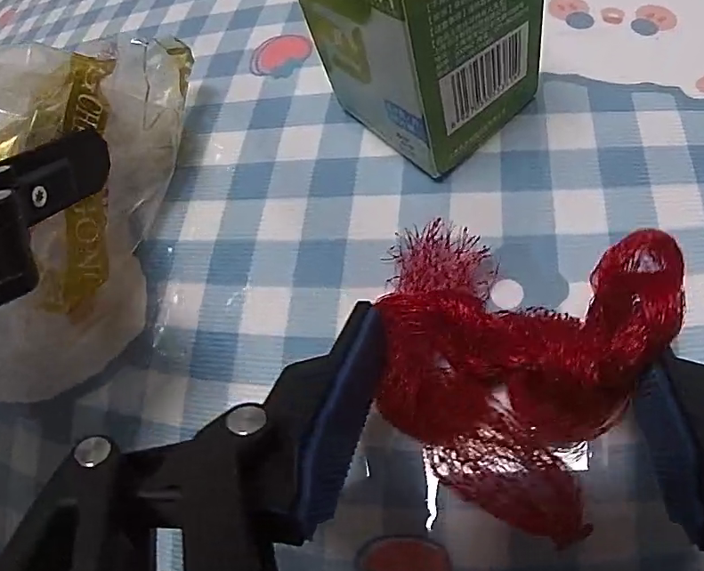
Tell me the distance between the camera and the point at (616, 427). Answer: approximately 4.6 inches
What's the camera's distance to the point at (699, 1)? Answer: approximately 6.4 inches
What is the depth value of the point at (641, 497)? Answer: approximately 4.3 inches
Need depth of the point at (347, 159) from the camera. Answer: approximately 6.8 inches
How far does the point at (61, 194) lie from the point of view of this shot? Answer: approximately 5.1 inches
